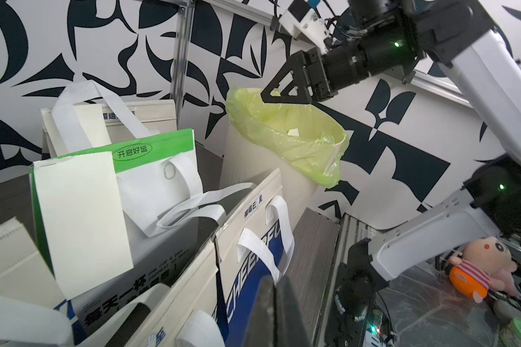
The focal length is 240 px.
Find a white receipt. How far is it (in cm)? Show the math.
Pixel: (77, 190)
Endpoints: (70, 156), (96, 286)
Span in the image = √((96 - 70)² + (286 - 156)²) = 133 px
Actual span ≈ 13.9 cm
Depth = focal length · actual span / span in the image = 240 · 13.9 / 133 = 25.1 cm
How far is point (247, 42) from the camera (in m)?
0.754
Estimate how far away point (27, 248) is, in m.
0.202
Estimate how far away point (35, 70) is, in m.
0.510
